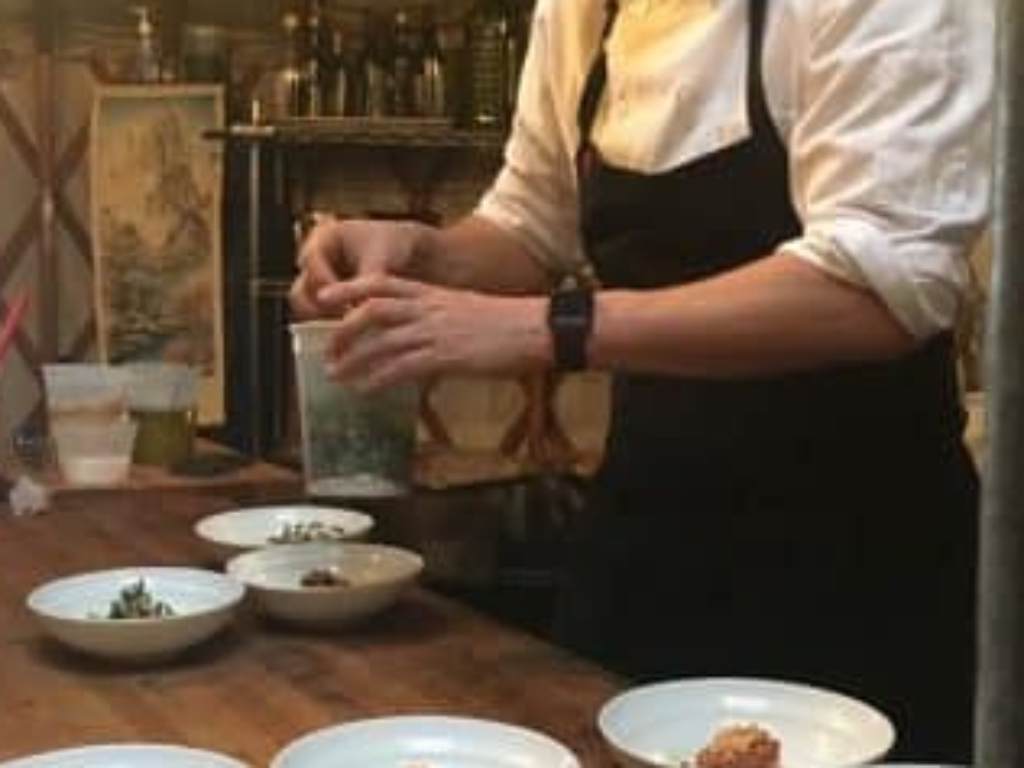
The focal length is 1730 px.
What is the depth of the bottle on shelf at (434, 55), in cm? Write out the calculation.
Edge pixels: (432, 5), (432, 119)
Actual span ≈ 32.8 cm
Apparent span = 119 - 5 = 114 px
Depth = focal length · actual span / apparent span = 1730 · 32.8 / 114 = 497.8 cm
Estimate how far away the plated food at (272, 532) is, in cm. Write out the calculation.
Edge pixels: (196, 538), (370, 513)
Actual span ≈ 20.0 cm
Apparent span = √((370 - 196)² + (538 - 513)²) = 176 px
Depth = focal length · actual span / apparent span = 1730 · 20.0 / 176 = 196.6 cm
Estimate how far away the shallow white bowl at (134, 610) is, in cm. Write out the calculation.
Edge pixels: (28, 613), (244, 602)
Actual span ≈ 20.0 cm
Apparent span = √((244 - 28)² + (613 - 602)²) = 216 px
Depth = focal length · actual span / apparent span = 1730 · 20.0 / 216 = 160.2 cm
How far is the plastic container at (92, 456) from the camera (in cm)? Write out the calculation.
Edge pixels: (51, 449), (134, 449)
Actual span ≈ 11.2 cm
Apparent span = 134 - 51 = 83 px
Depth = focal length · actual span / apparent span = 1730 · 11.2 / 83 = 233.4 cm
